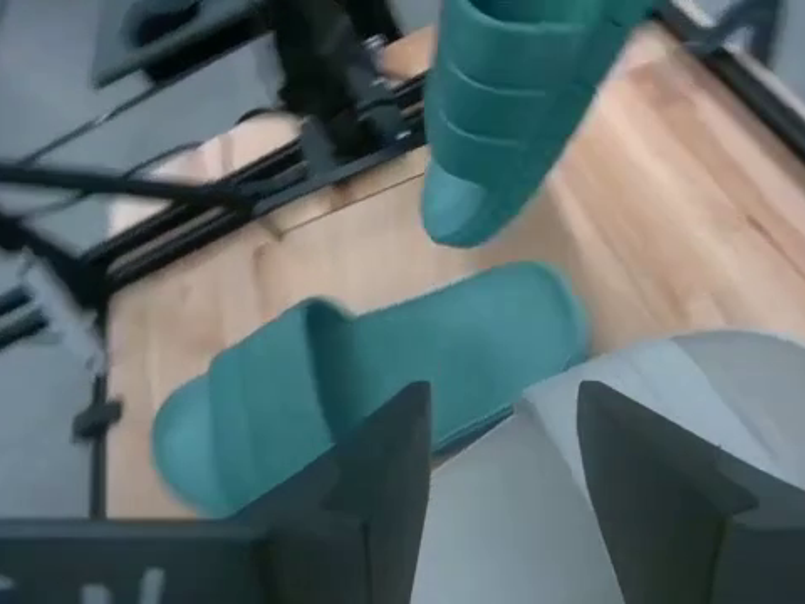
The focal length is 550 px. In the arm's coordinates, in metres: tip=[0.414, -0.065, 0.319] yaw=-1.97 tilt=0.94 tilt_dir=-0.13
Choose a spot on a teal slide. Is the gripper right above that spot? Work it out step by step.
Teal slide: at (485, 336)
Spot straight below the gripper: (635, 557)
Offset right in the picture ≈ -0.051 m
Offset up in the picture ≈ 0.095 m
Picture right, in the arm's axes = (cos(yaw), sin(yaw)) = (cos(-1.97), sin(-1.97)) = (-0.389, -0.921)
Picture up, in the arm's axes = (-sin(yaw), cos(yaw)) = (0.921, -0.389)
Move = offset right × picture right + offset up × picture up = -0.051 × (-0.389, -0.921) + 0.095 × (0.921, -0.389) = (0.107, 0.010) m
Goal = tip + move = (0.414, -0.065) + (0.107, 0.010) = (0.521, -0.055) m
Distance to move = √(0.107² + 0.010²) = 0.107 m
Lined up (within 0.02 m)? 0.107 ≥ 0.02, so no
